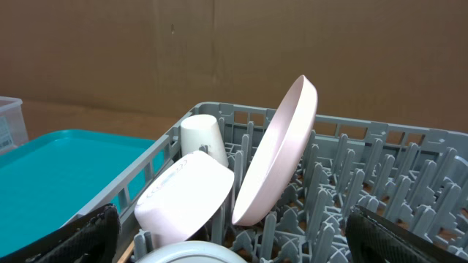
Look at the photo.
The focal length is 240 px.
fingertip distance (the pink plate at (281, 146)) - 10 cm
